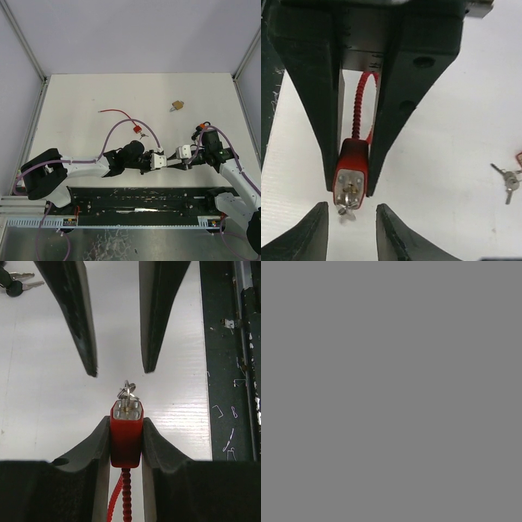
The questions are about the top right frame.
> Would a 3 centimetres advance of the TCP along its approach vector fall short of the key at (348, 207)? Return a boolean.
False
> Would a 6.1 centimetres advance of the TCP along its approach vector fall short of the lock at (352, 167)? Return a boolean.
False
